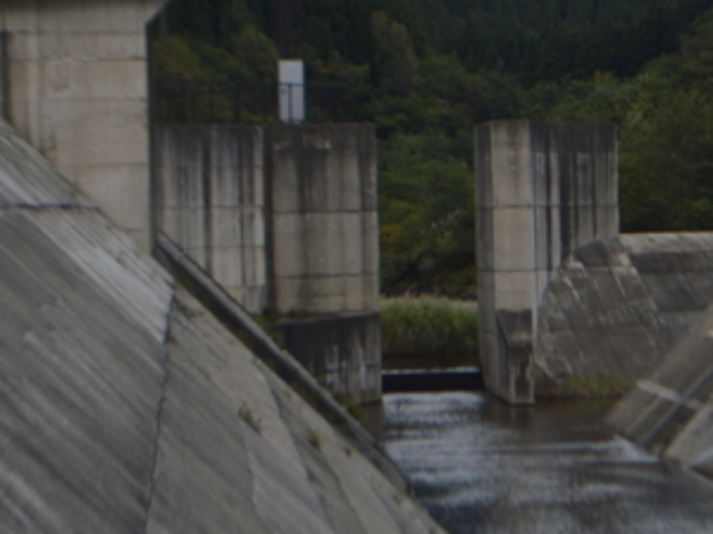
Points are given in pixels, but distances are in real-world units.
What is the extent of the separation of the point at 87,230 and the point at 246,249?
65.8ft

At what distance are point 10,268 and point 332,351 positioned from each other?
25.0 meters

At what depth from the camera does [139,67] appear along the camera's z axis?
19.0 m

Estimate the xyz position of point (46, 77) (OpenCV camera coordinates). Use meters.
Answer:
(-3.58, -2.21, 19.00)

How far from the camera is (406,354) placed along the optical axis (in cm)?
4012

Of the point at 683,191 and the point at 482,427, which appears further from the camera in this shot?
the point at 683,191

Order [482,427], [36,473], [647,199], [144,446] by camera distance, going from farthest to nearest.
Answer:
[647,199] > [482,427] > [144,446] > [36,473]

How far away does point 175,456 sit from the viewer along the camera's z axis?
5915 millimetres

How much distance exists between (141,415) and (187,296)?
30.9 ft

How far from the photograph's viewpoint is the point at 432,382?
122 ft

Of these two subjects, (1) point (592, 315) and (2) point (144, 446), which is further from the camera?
(1) point (592, 315)

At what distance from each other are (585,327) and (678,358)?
224 inches

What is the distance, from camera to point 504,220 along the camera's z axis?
3375cm

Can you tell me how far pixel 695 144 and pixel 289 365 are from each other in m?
43.8

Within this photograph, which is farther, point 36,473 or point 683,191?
point 683,191

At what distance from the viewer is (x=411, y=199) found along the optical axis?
7123 cm

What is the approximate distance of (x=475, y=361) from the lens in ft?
132

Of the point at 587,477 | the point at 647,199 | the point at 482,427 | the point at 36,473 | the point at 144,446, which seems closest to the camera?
the point at 36,473

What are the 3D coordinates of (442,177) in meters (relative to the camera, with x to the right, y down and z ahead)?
(3.78, -3.93, 70.59)

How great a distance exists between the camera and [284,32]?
47226mm

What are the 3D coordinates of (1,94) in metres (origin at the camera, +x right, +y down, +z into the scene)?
(-4.07, -2.00, 18.89)

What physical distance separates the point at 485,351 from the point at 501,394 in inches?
71.1

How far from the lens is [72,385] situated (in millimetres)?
5825
